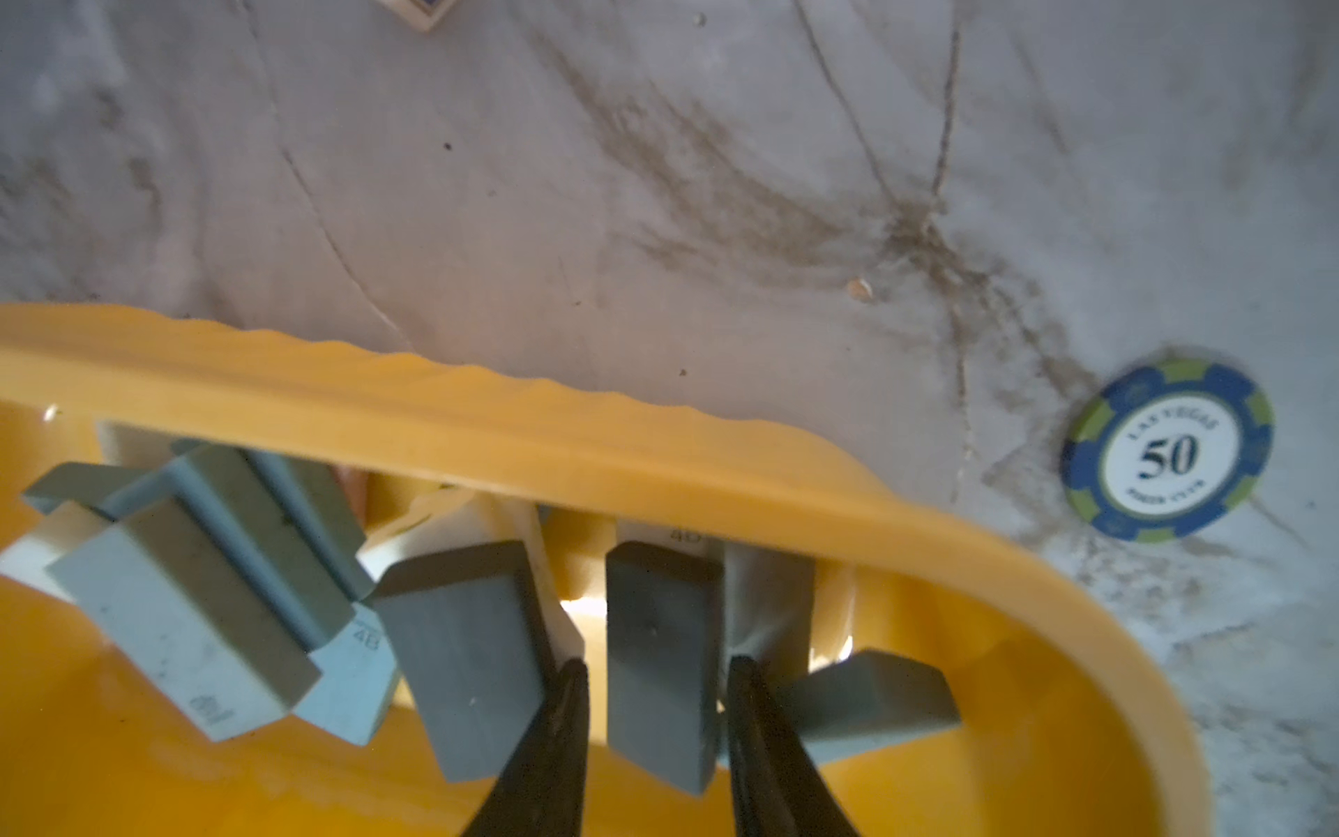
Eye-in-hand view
What width must the gripper clear to close on the dark grey eraser near [662, 585]? Round it. 0.02m
How far is the blue-grey eraser near [150, 579] from me, looking through this camera? Round it. 0.08m
Longest visible extent of the dark grey eraser near [662, 585]? Round it. 0.05m
